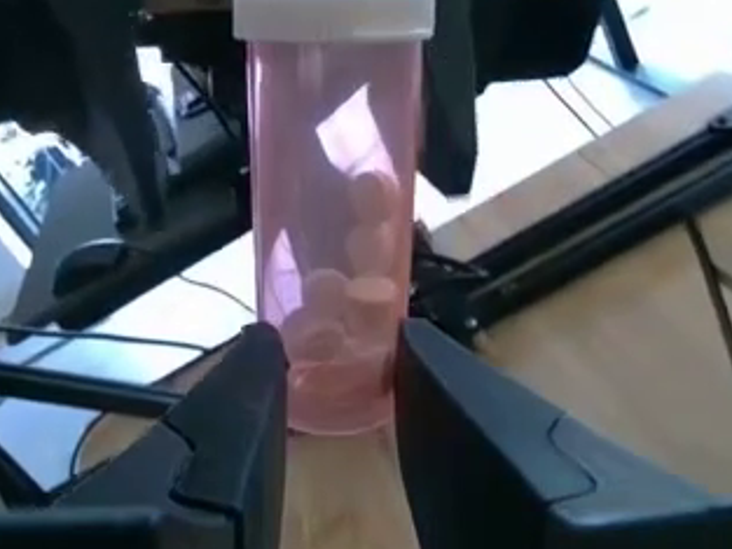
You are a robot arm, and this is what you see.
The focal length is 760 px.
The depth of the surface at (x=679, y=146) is 27.3 inches.
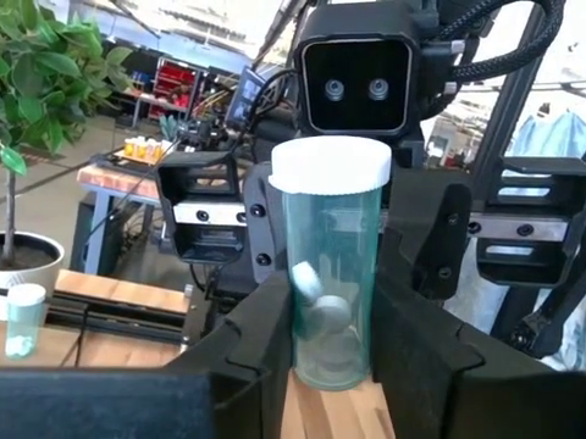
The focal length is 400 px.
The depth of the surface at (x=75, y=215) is 120.8 inches.
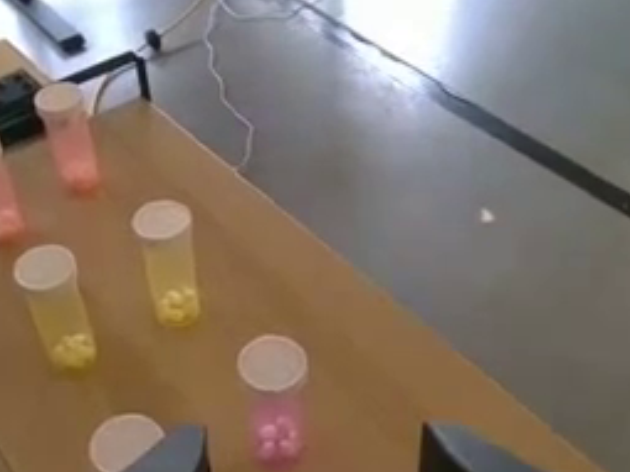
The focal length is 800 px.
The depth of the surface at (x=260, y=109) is 88.5 inches.
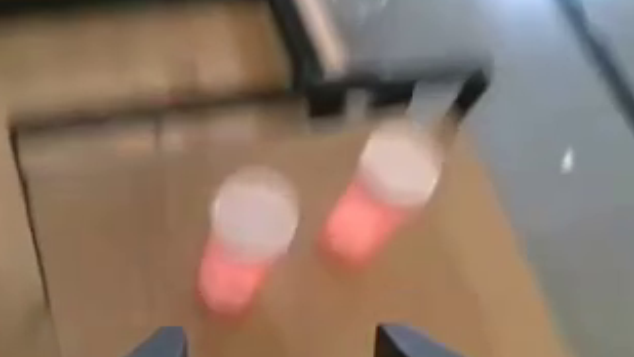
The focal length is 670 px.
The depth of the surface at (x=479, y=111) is 68.3 inches.
